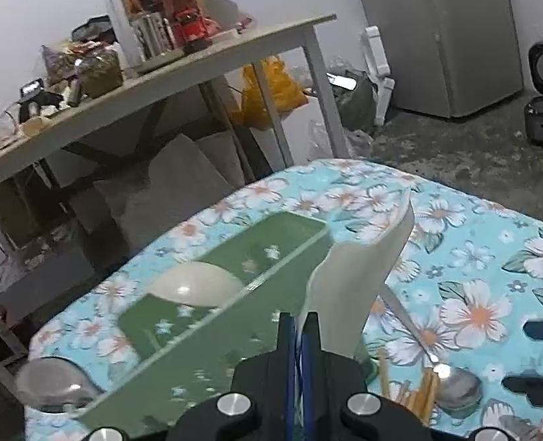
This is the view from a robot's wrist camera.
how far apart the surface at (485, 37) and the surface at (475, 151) 0.71 m
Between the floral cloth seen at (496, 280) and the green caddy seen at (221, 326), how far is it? 0.26 m
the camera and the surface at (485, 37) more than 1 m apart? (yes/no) yes
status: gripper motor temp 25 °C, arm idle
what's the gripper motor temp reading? 25 °C
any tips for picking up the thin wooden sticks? Grip gently around the middle
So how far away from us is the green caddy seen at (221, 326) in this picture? 0.21 m
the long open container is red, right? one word Green
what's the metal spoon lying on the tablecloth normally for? It's used for scooping, stirring or eating food.
